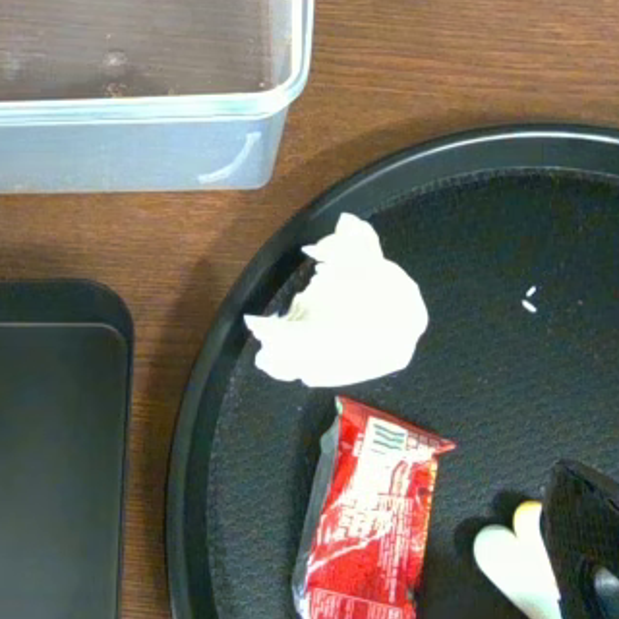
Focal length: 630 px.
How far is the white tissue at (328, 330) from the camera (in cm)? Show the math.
True size ≈ 7.2 cm
Opposite edges: (276, 377), (400, 267)
Size in pixels = √((400 − 276)² + (377 − 267)²) = 166 px
Distance = focal length × true size / size in pixels = 630 × 7.2 / 166 = 27.3 cm
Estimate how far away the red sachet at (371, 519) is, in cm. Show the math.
True size ≈ 5.0 cm
Opposite edges: (310, 506), (425, 532)
Size in pixels = √((425 − 310)² + (532 − 506)²) = 118 px
Distance = focal length × true size / size in pixels = 630 × 5.0 / 118 = 26.7 cm
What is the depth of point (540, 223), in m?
0.316
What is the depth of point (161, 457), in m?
0.285
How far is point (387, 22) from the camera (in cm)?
36.2
